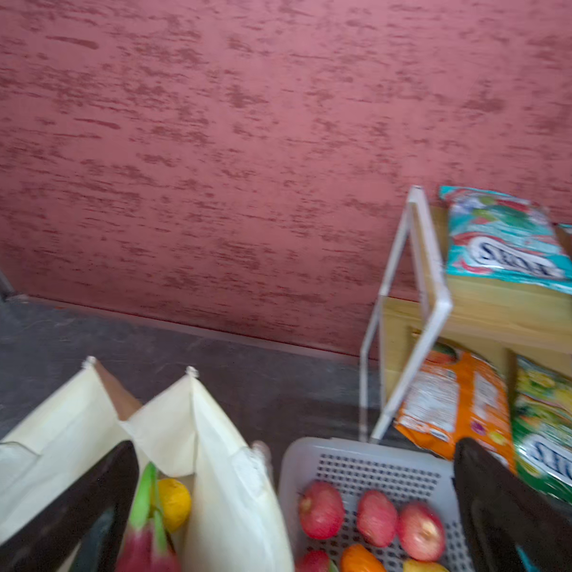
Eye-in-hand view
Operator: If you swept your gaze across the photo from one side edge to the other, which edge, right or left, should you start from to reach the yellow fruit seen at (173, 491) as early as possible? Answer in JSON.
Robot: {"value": "left"}
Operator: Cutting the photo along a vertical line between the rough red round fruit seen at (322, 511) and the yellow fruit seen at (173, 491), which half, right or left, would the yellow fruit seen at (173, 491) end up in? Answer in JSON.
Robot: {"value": "left"}
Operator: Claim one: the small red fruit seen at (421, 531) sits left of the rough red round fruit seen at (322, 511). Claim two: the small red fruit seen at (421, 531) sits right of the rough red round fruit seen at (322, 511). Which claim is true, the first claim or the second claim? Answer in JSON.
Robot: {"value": "the second claim"}
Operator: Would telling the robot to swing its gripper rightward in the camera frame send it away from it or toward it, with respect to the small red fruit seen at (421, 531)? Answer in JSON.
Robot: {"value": "toward it"}
